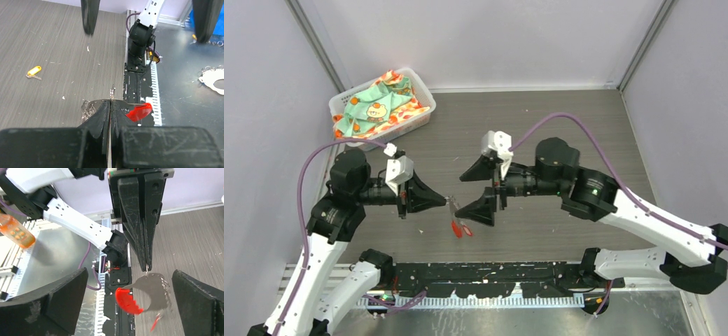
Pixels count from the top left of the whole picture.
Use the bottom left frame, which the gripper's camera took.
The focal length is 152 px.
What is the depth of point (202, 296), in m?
0.09
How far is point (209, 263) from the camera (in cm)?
53.7
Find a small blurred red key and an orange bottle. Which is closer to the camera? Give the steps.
Small blurred red key: at (156, 322), depth ≈ 46.2 cm
Orange bottle: at (10, 227), depth ≈ 62.0 cm
Comparison: 46.2 < 62.0
Answer: small blurred red key
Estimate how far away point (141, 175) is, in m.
0.17
